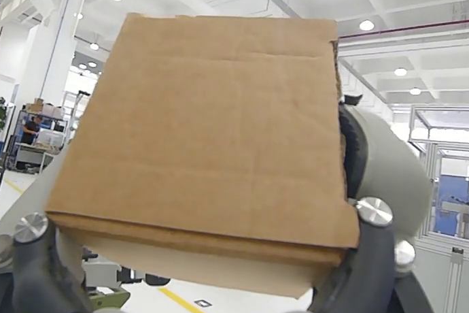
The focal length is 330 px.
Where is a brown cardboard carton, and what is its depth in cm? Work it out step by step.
Position in the image: (206, 145)
Edges: (70, 146), (341, 159)
Size in pixels = sqrt((341 - 70)**2 + (159 - 146)**2) = 271 px
True size ~ 7.6 cm
Depth = focal length * true size / size in pixels = 330 * 7.6 / 271 = 9.3 cm
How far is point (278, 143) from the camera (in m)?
0.089
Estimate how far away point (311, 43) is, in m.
0.109
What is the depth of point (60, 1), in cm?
529.8
